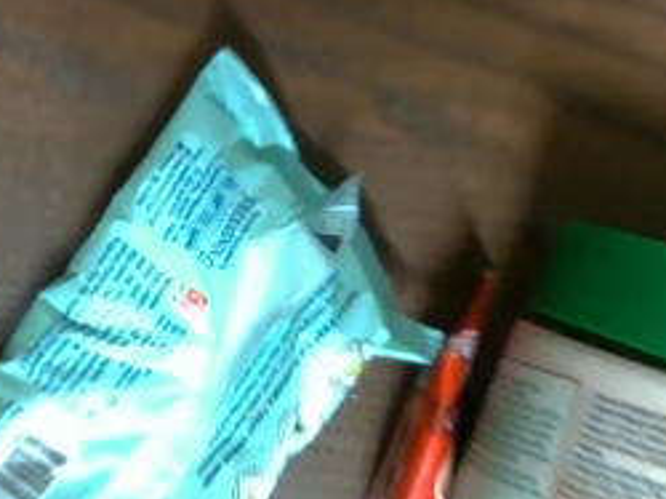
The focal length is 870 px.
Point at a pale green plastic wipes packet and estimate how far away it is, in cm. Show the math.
Position in the image: (118, 438)
Endpoints: (57, 283), (278, 475)
Size in the image = sqrt((278 - 57)**2 + (475 - 283)**2) = 293 px
Real size ~ 6.5 cm
Depth = focal length * real size / size in the image = 870 * 6.5 / 293 = 19.3 cm
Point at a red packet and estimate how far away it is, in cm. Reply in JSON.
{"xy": [408, 492], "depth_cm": 20.9}
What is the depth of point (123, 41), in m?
0.20
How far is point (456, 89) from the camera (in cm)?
21.4
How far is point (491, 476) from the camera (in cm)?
18.9
